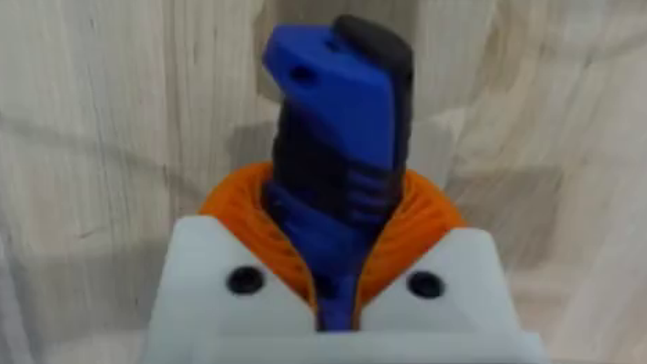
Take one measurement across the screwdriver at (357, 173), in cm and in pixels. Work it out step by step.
Actual size ≈ 4.3 cm
Opposite edges: (275, 173), (403, 173)
Size in pixels = 403 − 275 = 128 px
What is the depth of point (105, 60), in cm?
22.3
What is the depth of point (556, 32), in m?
0.220
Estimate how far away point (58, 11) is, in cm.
21.2
